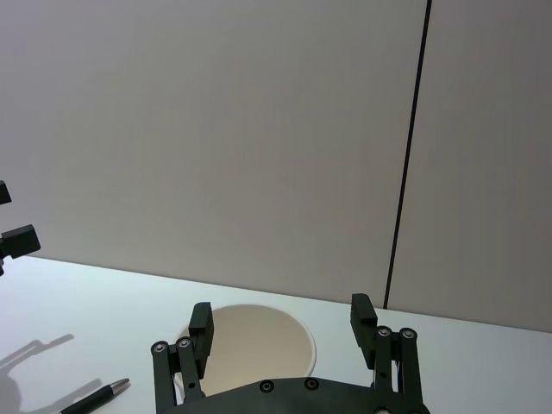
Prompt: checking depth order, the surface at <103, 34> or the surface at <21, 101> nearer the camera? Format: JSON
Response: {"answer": "surface at <103, 34>"}

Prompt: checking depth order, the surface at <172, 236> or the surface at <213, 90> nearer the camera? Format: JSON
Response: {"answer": "surface at <213, 90>"}

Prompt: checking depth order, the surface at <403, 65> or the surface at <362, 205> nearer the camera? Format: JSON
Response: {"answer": "surface at <403, 65>"}

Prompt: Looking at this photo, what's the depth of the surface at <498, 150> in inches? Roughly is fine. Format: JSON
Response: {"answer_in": 13}

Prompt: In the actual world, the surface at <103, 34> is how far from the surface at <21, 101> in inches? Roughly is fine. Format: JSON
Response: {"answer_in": 6}

